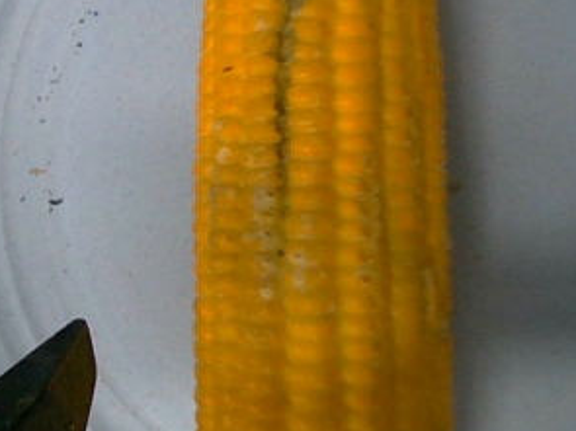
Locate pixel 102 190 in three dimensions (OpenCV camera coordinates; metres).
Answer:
(-0.044, -0.006, 0.188)

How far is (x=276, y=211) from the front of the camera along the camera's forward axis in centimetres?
12.8

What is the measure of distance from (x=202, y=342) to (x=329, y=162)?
39 millimetres

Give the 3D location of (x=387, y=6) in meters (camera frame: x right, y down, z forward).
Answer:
(0.017, -0.036, 0.131)

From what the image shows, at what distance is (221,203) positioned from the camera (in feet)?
0.435

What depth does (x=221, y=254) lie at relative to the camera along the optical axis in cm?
13.3

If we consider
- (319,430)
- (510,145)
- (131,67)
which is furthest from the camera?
(131,67)

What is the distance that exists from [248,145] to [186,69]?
6.0cm

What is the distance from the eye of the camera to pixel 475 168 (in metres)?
0.163

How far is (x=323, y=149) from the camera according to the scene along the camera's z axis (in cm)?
12.8

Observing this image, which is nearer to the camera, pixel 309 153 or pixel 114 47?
pixel 309 153

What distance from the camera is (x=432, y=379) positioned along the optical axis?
0.134 m

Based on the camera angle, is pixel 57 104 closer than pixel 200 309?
No

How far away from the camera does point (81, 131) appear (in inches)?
7.45

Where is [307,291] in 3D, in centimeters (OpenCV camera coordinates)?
(0.3, 1.2, 12.7)

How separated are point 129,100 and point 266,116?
0.067m

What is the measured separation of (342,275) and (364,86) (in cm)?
3.2

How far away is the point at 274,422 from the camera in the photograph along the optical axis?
0.129m

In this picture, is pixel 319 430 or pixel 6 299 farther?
pixel 6 299

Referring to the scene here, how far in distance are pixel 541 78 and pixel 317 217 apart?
2.56 inches

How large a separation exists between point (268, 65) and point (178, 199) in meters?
0.062

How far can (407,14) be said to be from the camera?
0.134 meters

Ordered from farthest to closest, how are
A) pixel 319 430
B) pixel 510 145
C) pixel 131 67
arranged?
pixel 131 67 > pixel 510 145 > pixel 319 430
